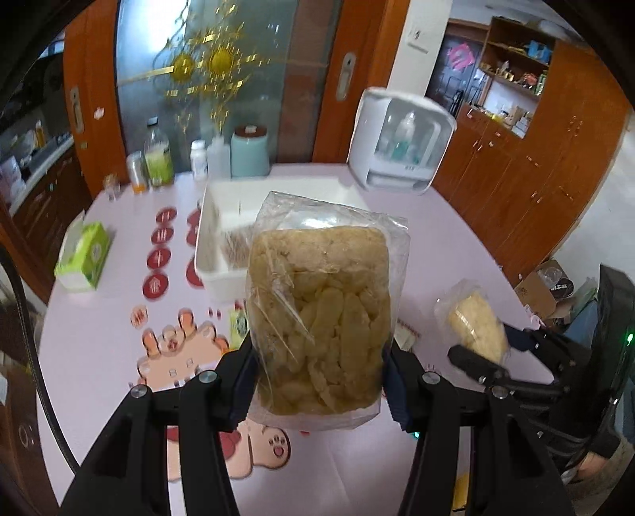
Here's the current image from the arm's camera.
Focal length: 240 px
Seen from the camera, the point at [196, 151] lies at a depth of 53.3 centimeters.
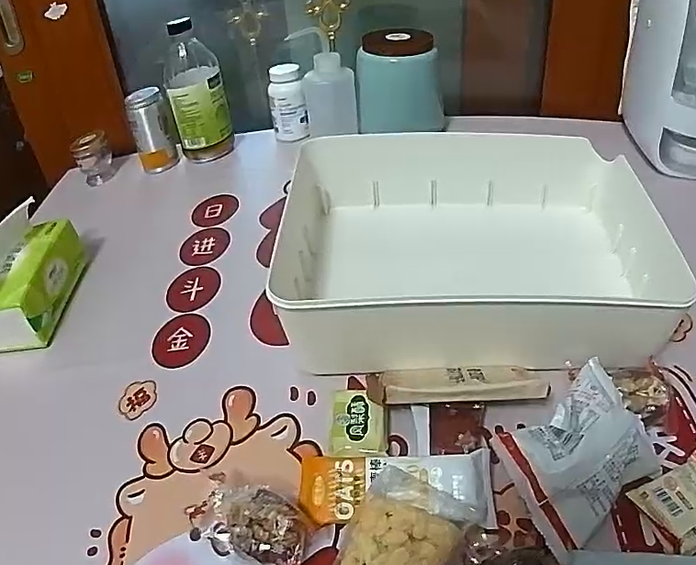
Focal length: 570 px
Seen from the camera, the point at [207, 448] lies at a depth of 39.7 centimeters.
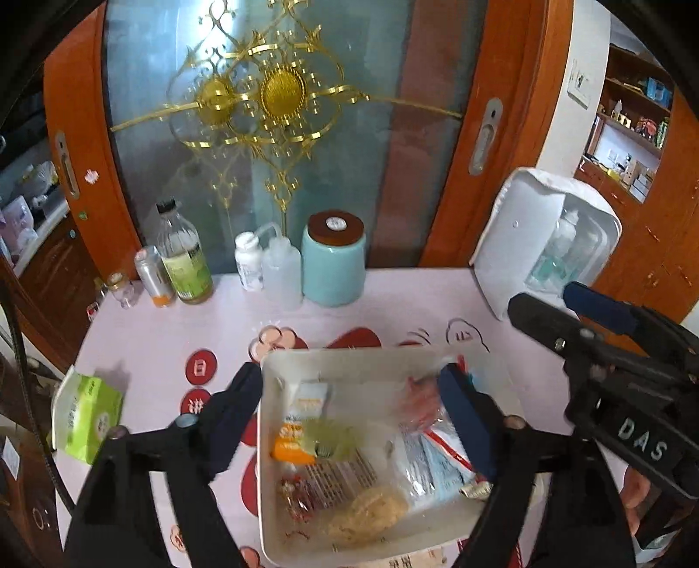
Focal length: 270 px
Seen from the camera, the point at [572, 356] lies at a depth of 7.9 centimeters.
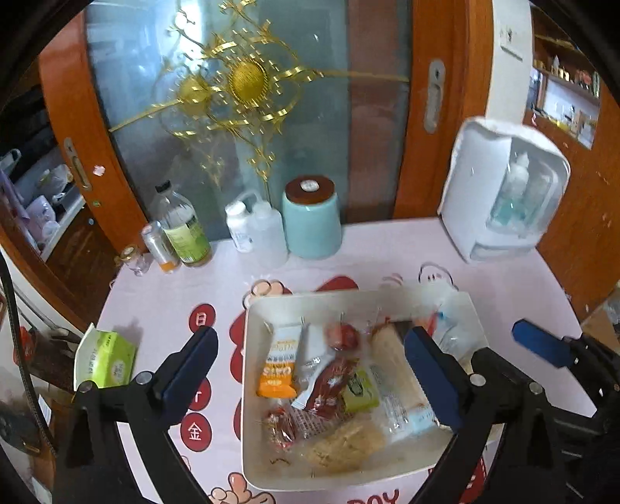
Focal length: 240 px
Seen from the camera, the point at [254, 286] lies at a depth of 43.2 centimeters.
